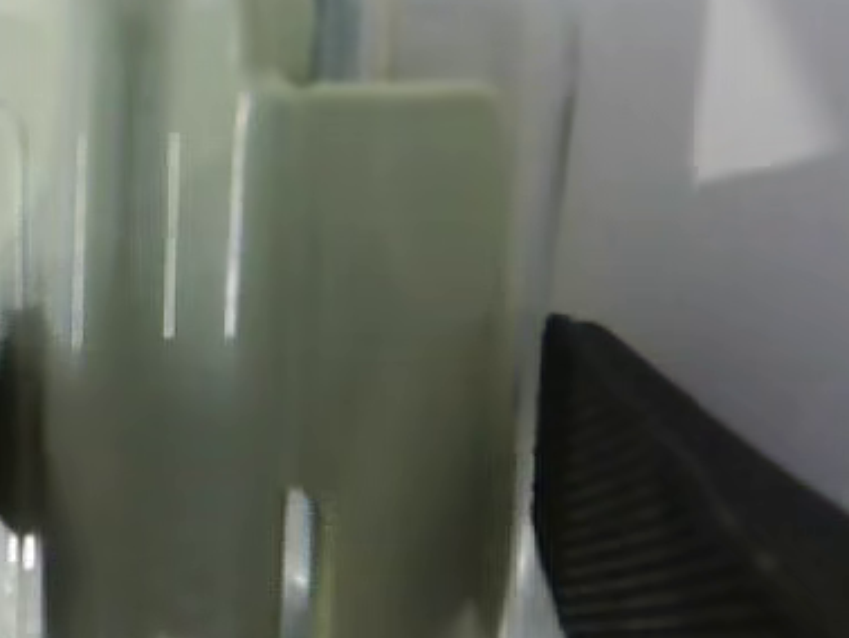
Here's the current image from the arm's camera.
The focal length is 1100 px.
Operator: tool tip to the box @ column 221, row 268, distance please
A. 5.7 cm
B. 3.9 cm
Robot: B
